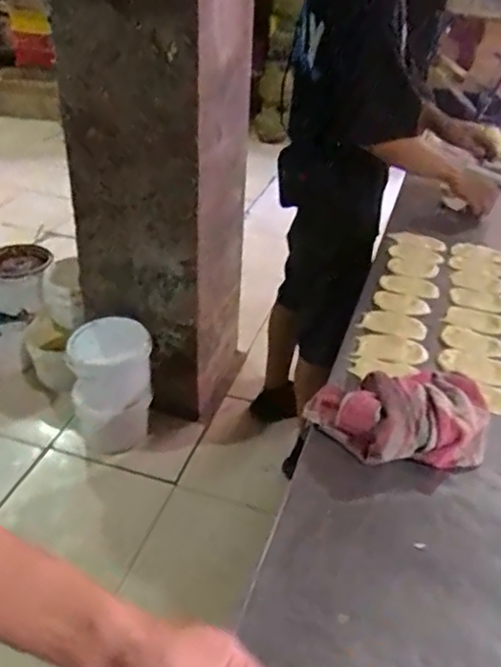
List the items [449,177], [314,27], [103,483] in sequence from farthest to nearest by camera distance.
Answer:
[103,483]
[449,177]
[314,27]

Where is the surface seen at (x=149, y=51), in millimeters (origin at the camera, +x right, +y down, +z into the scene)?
(-244, -684, 1426)

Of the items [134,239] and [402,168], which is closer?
[402,168]

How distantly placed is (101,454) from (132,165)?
0.853 m

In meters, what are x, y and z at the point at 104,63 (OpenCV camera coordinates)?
(-0.371, -0.688, 1.507)

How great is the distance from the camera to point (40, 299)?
214.5 cm

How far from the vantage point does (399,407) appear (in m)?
0.703

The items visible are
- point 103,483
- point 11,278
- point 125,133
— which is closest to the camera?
point 125,133

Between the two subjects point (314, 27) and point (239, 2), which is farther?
point (239, 2)

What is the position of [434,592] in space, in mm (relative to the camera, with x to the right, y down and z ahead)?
(174, 242, 591)

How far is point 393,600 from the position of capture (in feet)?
1.919

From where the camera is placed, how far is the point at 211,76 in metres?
1.479

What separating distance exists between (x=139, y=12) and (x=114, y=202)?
0.505 meters

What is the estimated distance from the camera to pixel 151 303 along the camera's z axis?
5.756ft

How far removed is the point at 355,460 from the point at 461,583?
0.170m

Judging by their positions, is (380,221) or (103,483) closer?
(380,221)

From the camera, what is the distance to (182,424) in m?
2.046

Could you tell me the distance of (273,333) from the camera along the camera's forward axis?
6.241 feet

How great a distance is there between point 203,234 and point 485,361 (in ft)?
3.703

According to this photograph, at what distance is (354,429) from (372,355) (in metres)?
0.183

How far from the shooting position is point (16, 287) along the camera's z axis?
216.5cm

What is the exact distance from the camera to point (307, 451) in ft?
2.475

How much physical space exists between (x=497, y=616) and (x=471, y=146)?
117.9 centimetres
